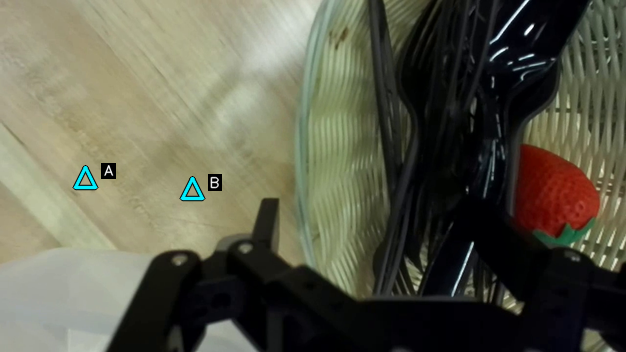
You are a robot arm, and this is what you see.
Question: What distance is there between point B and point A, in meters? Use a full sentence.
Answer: Point B and point A are 0.062 meters apart.

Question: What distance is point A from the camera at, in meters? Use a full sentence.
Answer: The image puts point A at a depth of 0.207 meters.

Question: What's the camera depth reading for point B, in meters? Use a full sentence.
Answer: Measured from the camera, point B is 0.208 meters away.

